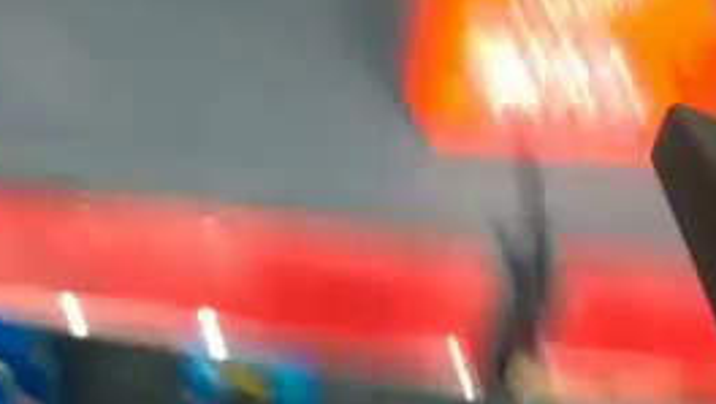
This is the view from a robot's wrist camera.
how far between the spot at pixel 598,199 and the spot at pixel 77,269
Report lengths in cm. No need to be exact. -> Around 16 centimetres, point to point.
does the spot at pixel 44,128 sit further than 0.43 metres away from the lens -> no
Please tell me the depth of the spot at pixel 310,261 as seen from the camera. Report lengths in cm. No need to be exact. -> Roughly 26 centimetres from the viewpoint.
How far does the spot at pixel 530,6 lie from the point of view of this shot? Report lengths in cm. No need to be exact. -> It's about 26 centimetres away.
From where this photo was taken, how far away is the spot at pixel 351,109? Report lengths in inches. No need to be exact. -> Approximately 12 inches.
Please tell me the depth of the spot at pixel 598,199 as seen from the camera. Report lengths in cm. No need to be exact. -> I'd estimate 28 centimetres.
